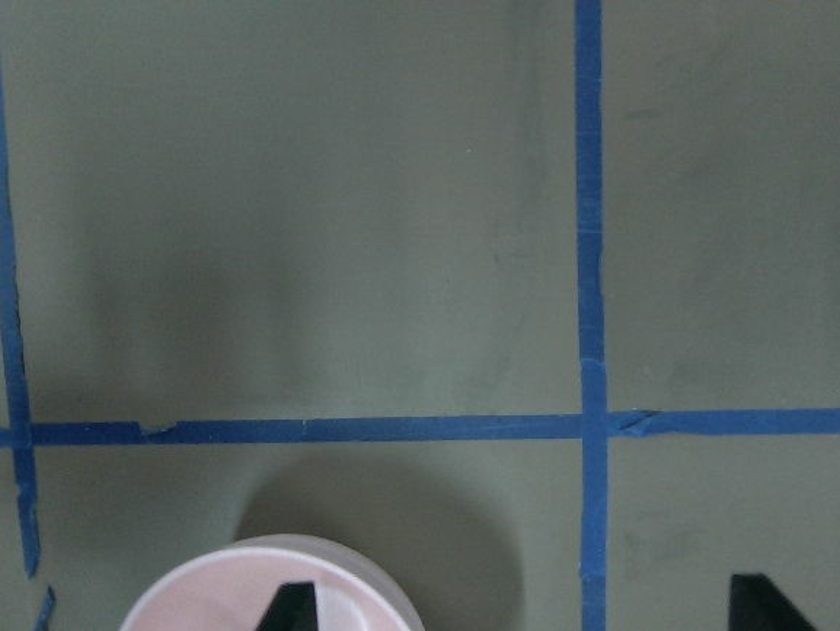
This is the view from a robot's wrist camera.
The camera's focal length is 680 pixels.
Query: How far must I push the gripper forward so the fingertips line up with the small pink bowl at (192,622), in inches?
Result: 3.7 in
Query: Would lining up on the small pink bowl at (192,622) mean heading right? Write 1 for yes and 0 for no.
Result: 0
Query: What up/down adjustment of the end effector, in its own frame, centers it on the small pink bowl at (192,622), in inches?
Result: 2.3 in down
